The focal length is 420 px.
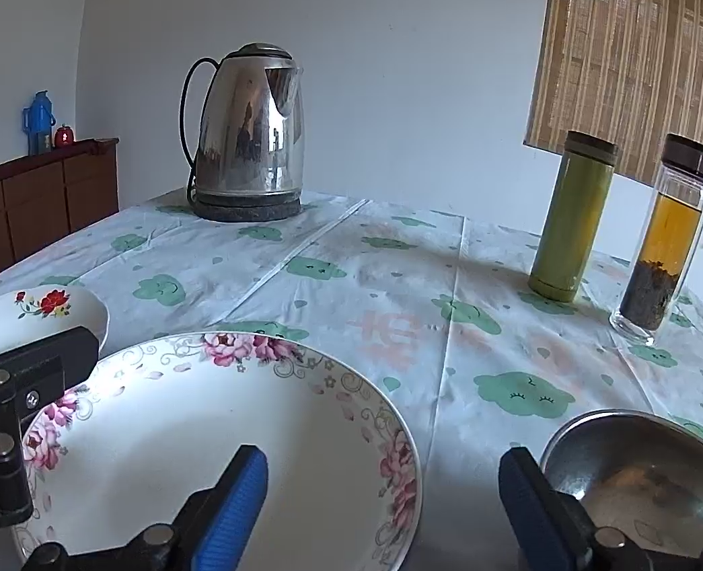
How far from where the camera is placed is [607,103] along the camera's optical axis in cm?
139.5

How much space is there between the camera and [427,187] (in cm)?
172.6

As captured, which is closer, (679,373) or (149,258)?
(679,373)

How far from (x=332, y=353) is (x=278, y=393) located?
7.1 centimetres

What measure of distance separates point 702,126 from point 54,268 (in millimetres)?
2186

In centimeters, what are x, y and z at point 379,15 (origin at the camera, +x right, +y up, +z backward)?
(9.2, 116.1, -148.5)

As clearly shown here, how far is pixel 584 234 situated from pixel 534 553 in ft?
1.303

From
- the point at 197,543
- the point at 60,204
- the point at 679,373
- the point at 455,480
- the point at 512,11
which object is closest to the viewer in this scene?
the point at 197,543

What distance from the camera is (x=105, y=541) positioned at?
4.92 inches

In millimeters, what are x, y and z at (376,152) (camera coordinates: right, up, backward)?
(100, 579, -1727)

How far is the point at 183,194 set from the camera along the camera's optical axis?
670 mm

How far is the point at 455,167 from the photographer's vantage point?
1663mm

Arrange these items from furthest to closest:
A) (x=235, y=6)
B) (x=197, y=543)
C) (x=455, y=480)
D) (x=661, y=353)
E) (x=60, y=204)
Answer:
(x=60, y=204) → (x=235, y=6) → (x=661, y=353) → (x=455, y=480) → (x=197, y=543)

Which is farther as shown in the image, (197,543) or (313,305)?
(313,305)

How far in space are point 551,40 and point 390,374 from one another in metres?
1.768

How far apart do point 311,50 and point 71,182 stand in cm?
138.3

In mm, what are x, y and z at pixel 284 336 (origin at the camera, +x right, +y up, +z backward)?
(-48, -35, -289)

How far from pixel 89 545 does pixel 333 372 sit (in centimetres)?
14.5

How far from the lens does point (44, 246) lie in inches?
66.93

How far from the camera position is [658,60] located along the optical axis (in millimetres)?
1228

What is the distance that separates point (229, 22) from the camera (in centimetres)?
163.8

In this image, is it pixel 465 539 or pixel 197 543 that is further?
pixel 465 539

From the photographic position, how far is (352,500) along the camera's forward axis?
0.523 feet
